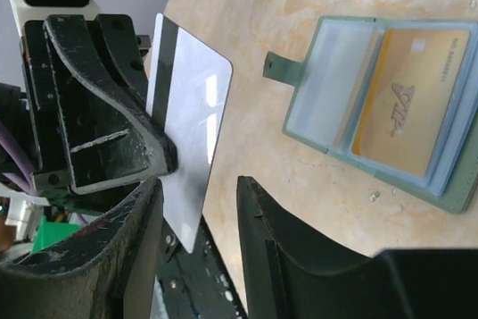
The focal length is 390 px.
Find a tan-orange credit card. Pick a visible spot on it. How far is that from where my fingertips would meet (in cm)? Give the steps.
Where the fingertips would meet: pixel (201, 182), depth ≈ 14.9 cm
Tan-orange credit card: pixel (420, 57), depth ≈ 23.1 cm
Ahead = object depth - fingertip depth = 23.1 - 14.9 = 8.2 cm
Right of the fingertips ≈ 13.0 cm
Down from the fingertips ≈ -6.4 cm
Total distance = √(ahead² + right² + down²) = √(8.2² + 13.0² + (-6.4)²) = 16.6 cm
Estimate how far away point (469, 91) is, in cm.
20.6
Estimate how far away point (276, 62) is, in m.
0.33
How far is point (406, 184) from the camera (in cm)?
23.0
